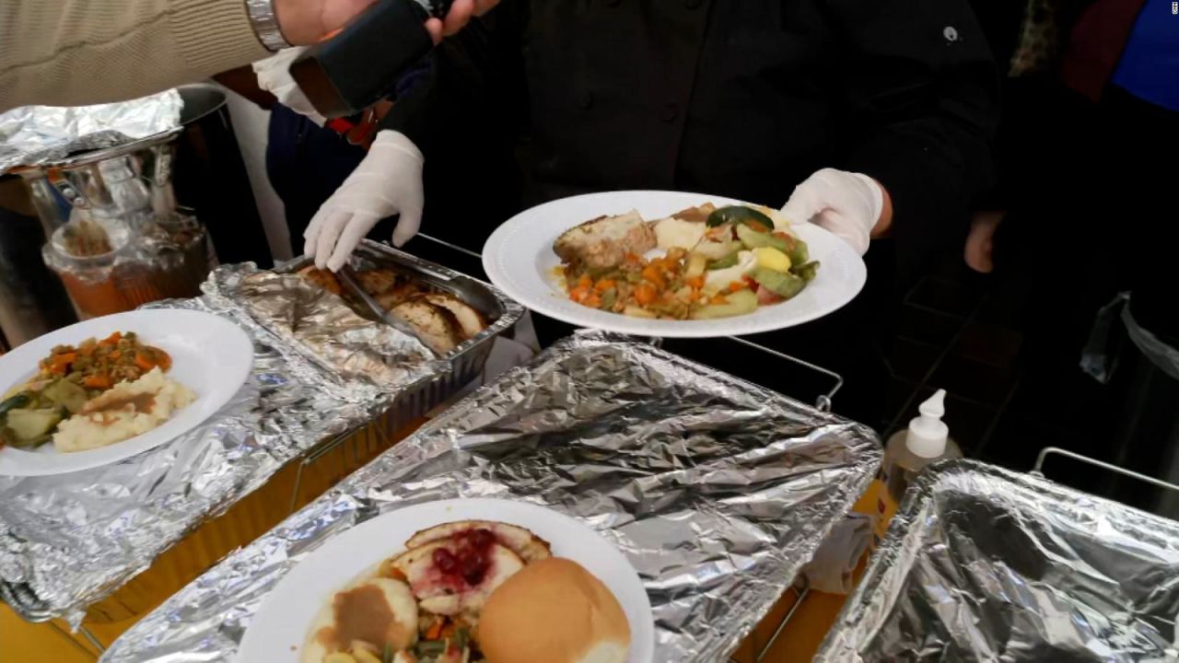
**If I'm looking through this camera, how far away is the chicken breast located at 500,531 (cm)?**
63.0

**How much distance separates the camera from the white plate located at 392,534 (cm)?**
64.6

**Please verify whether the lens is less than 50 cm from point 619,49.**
No.

